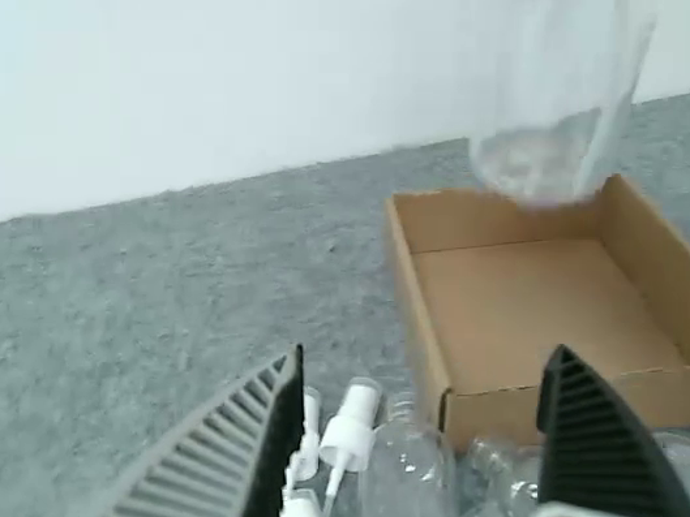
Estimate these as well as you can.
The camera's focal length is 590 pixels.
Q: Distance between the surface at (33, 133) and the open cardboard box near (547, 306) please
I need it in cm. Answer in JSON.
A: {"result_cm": 46.8}
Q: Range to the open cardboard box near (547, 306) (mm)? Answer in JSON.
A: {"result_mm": 436}
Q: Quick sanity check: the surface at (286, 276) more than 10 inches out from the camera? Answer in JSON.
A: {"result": true}
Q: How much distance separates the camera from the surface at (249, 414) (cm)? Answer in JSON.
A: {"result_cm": 10.1}
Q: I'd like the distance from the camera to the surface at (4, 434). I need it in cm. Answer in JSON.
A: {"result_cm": 38.6}
